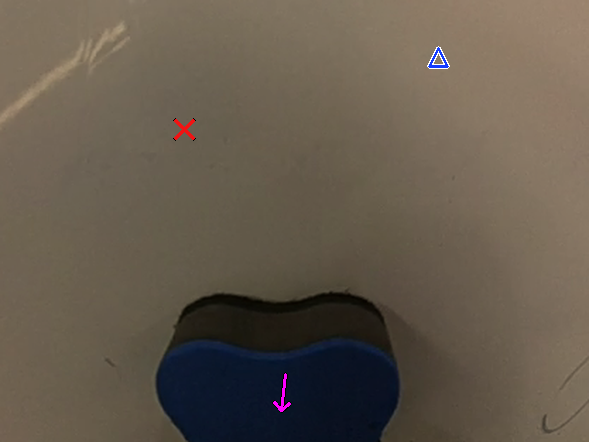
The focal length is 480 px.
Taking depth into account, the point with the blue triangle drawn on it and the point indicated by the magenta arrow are 2.5 in apart.
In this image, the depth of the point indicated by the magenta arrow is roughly 2.8 in.
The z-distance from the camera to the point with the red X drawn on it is 3.1 in.
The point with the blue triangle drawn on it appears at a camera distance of 3.1 in.
